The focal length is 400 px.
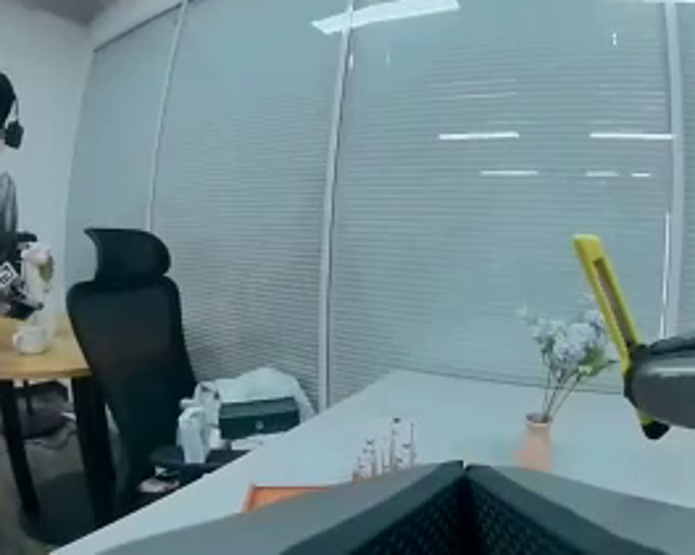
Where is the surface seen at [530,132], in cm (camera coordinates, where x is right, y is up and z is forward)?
(52.3, 43.7, 104.0)

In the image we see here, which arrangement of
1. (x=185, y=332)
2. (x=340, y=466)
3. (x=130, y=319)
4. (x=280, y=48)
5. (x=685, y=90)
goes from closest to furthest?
1. (x=340, y=466)
2. (x=685, y=90)
3. (x=130, y=319)
4. (x=280, y=48)
5. (x=185, y=332)

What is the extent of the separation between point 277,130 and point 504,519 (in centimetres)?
166.0

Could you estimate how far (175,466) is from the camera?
0.909 m

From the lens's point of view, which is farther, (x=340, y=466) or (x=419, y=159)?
(x=419, y=159)

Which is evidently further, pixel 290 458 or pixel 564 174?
pixel 564 174

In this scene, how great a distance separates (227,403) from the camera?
1364 millimetres

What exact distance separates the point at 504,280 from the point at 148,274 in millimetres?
1148

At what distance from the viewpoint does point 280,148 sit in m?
1.566

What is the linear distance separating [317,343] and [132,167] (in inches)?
60.09

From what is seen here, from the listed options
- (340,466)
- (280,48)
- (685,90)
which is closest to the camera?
(340,466)

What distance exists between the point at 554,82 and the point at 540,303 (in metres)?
0.679

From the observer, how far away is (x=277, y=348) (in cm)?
159.2

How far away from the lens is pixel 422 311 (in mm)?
1242

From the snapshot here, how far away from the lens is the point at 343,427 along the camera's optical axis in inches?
33.54

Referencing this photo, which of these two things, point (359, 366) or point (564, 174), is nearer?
point (564, 174)

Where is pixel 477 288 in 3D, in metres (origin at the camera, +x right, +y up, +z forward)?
(0.384, -0.034, 1.141)

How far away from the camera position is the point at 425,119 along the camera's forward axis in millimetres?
1226

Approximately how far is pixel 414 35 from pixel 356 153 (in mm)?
468

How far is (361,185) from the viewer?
1358 mm

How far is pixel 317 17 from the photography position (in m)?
1.482

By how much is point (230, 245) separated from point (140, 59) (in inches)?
56.93

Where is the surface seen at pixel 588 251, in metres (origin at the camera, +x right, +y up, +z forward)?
(0.100, 0.011, 0.145)
